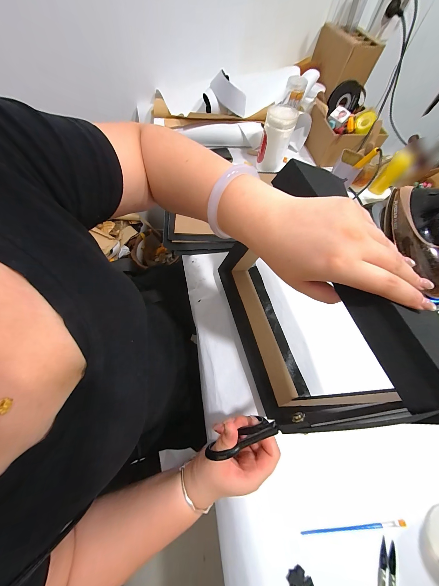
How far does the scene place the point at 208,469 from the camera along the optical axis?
0.250 m

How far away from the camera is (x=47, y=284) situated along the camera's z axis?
0.611ft

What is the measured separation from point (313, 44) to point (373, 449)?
1.177 metres

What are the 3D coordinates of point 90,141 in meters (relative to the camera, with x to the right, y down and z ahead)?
(-0.143, -0.169, 0.221)

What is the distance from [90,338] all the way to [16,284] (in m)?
0.087

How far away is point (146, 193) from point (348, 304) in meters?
0.297

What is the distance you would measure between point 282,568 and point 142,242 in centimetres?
117.0

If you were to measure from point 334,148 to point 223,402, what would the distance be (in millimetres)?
789

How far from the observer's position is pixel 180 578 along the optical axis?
75.5 cm

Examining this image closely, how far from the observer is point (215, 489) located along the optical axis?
246 millimetres

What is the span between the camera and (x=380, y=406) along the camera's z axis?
177 mm

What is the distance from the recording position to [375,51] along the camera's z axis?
0.558 meters

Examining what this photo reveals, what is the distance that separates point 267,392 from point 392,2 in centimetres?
113.5

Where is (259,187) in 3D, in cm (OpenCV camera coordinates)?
(4.2, -11.0, 20.7)

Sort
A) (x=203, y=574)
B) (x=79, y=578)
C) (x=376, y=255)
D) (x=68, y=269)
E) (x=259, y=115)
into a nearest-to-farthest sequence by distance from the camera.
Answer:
1. (x=376, y=255)
2. (x=68, y=269)
3. (x=79, y=578)
4. (x=259, y=115)
5. (x=203, y=574)

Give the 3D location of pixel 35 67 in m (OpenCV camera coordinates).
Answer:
(-0.560, -0.685, 0.603)

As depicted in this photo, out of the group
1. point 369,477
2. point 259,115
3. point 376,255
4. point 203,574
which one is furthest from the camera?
point 203,574

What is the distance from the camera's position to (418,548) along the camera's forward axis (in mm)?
292

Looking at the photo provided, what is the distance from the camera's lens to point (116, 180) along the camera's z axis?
0.247 meters

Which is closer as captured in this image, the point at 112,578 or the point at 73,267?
the point at 73,267

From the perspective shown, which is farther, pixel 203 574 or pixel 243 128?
pixel 203 574

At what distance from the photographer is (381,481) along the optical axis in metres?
0.339

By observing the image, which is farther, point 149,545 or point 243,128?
point 243,128
